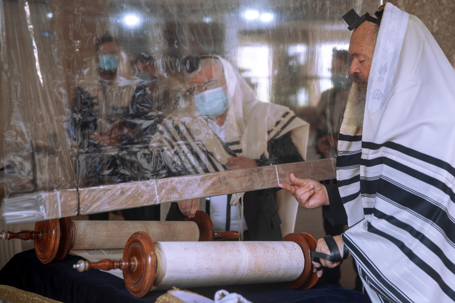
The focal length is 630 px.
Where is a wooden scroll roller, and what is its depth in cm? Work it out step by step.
Pixel: (211, 263)
Edges: (73, 265), (310, 260)
Size in the image = sqrt((310 - 73)^2 + (265 - 260)^2) = 237 px
Actual size ≈ 85.5 cm
Depth = focal length * actual size / size in the image = 630 * 85.5 / 237 = 227.3 cm
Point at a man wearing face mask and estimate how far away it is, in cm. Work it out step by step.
Pixel: (232, 145)
Edges: (207, 55), (256, 240)
Size in the image = sqrt((256 - 207)^2 + (240 - 55)^2) = 191 px
Actual size ≈ 81.7 cm
Depth = focal length * actual size / size in the image = 630 * 81.7 / 191 = 269.5 cm
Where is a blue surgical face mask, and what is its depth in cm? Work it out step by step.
Pixel: (212, 102)
Edges: (195, 103), (227, 100)
Size in the image = sqrt((227 - 195)^2 + (103 - 100)^2) = 32 px
Actual size ≈ 13.0 cm
Depth = focal length * actual size / size in the image = 630 * 13.0 / 32 = 255.9 cm
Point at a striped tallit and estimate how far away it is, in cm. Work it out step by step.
Pixel: (237, 129)
Edges: (163, 146), (294, 114)
Size in the image = sqrt((294 - 163)^2 + (146 - 114)^2) = 135 px
Actual size ≈ 56.9 cm
Depth = focal length * actual size / size in the image = 630 * 56.9 / 135 = 265.5 cm
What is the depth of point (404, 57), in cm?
236.2
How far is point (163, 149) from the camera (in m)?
2.464
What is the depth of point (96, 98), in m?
2.294
